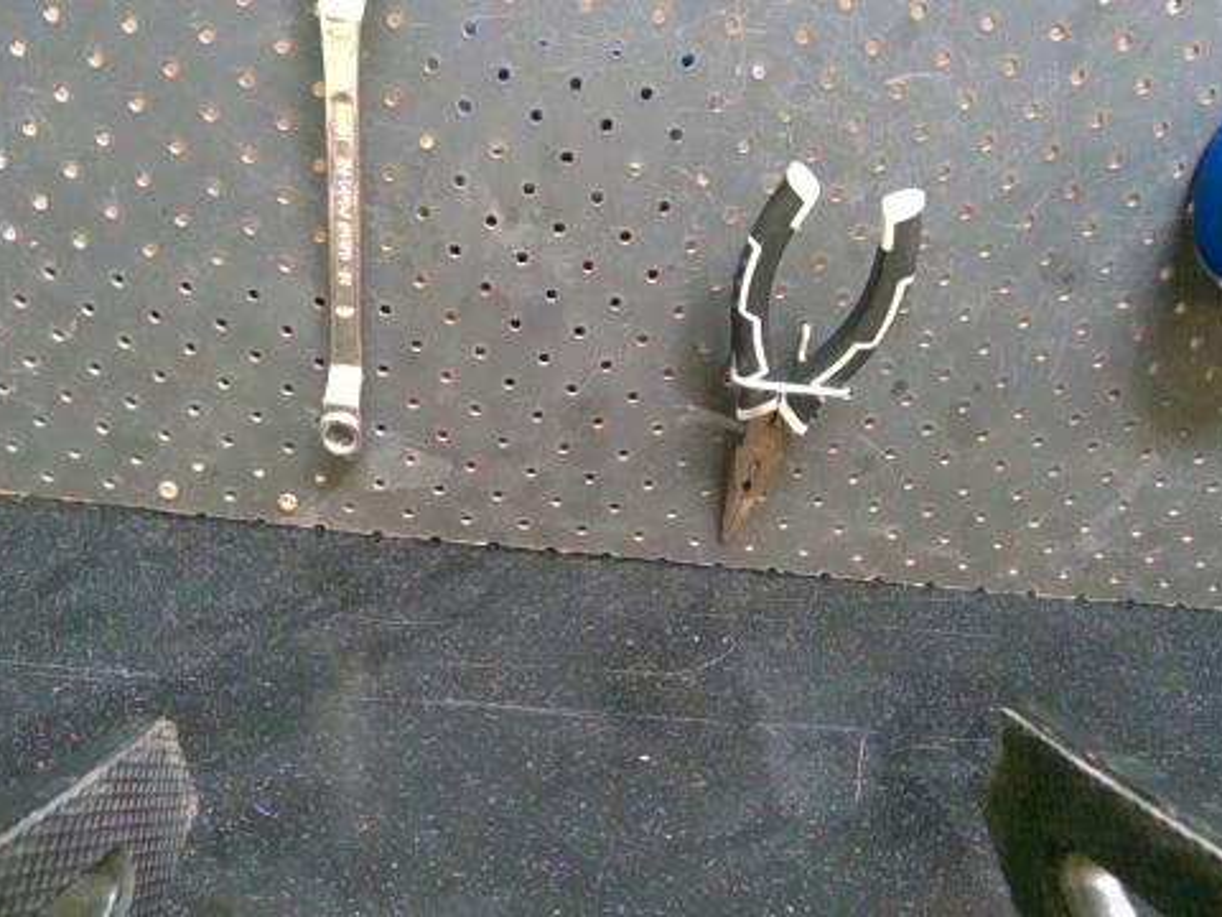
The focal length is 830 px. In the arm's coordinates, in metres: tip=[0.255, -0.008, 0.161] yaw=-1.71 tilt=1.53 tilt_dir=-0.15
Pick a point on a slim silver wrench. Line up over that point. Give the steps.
Slim silver wrench: pixel (347, 263)
Spot straight below the gripper: below the image
Gap right in the image ≈ -0.096 m
Gap up in the image ≈ 0.240 m
Image right, in the arm's axes = (cos(yaw), sin(yaw)) = (cos(-1.71), sin(-1.71)) = (-0.139, -0.990)
Image up, in the arm's axes = (-sin(yaw), cos(yaw)) = (0.990, -0.139)
Move = gap right × image right + gap up × image up = -0.096 × (-0.139, -0.990) + 0.240 × (0.990, -0.139) = (0.251, 0.062) m
Goal = tip + move = (0.255, -0.008) + (0.251, 0.062) = (0.506, 0.054) m
Distance to move = √(0.251² + 0.062²) = 0.259 m
Already lined up (within 0.02 m)? 0.259 ≥ 0.02, so no
